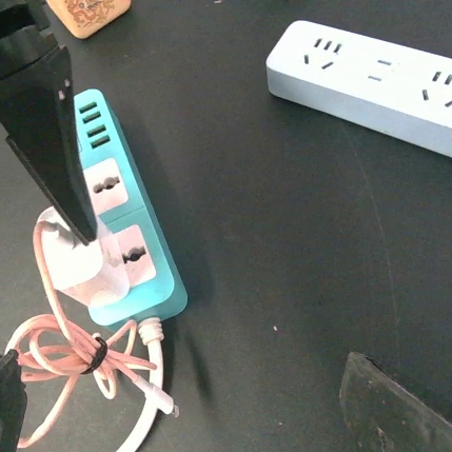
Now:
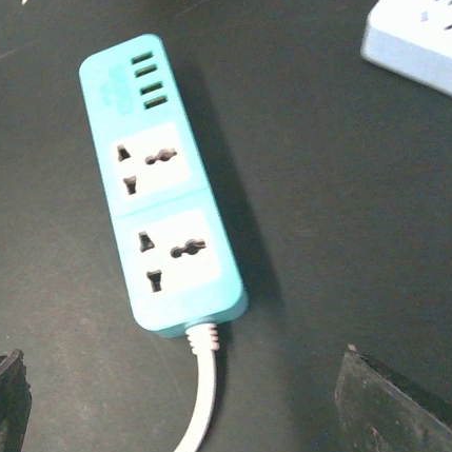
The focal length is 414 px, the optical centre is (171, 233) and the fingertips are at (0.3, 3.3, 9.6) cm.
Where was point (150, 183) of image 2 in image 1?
[98, 207]
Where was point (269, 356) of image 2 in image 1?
[209, 344]
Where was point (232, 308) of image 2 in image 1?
[167, 301]
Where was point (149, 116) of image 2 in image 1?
[95, 154]
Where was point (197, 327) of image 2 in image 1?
[145, 321]
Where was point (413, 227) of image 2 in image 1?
[317, 228]
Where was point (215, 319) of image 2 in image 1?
[158, 314]
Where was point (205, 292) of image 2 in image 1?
[145, 290]
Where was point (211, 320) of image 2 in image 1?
[155, 315]
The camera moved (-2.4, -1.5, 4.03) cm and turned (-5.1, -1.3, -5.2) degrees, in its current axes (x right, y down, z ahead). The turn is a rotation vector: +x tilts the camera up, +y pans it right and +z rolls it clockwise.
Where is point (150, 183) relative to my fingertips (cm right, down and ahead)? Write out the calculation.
In image 1: (98, 207)
Lens distortion: small
Corrected for the turn = (98, 207) rotated by (5.1, 1.3, 5.2) degrees = (111, 164)
Disparity in x = 111 - 150 = -39 px
Pixels from centre = 111 - 171 = -60 px
Depth = (focal length * move right - pixels from centre * move ahead) / disparity = (414 * (-2.4) - (-60) * 4.03) / (-39) = (-993.6 - (-241.8)) / (-39) = -751.8 / (-39) = 19.3 cm
Right of the camera = (x - centre x) * depth / focal length = (150 - 171) * 19.3 / 414 = -1.0 cm
Down from the camera = (y - centre y) * depth / focal length = (183 - 233) * 19.3 / 414 = -2.3 cm
From the fingertips = (right, down, depth) - fingertips = (-1.0, -2.3, 19.3) - (0.3, 3.3, 9.6) = (-1.3, -5.6, 9.7) cm
Would the fingertips close on that exact spot? no
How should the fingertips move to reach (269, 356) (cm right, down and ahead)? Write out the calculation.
In image 1: (209, 344)
Lens distortion: small
Corrected for the turn = (209, 344) rotated by (5.1, 1.3, 5.2) degrees = (209, 309)
Disparity in x = 209 - 269 = -60 px
Pixels from centre = 209 - 171 = 38 px
Depth = (focal length * move right - pixels from centre * move ahead) / disparity = (414 * (-2.4) - 38 * 4.03) / (-60) = (-993.6 - 153.14) / (-60) = -1146.74 / (-60) = 19.1 cm
Right of the camera = (x - centre x) * depth / focal length = (269 - 171) * 19.1 / 414 = 4.5 cm
Down from the camera = (y - centre y) * depth / focal length = (356 - 233) * 19.1 / 414 = 5.7 cm
From the fingertips = (right, down, depth) - fingertips = (4.5, 5.7, 19.1) - (0.3, 3.3, 9.6) = (4.2, 2.4, 9.5) cm
Would the fingertips close on that exact spot? no
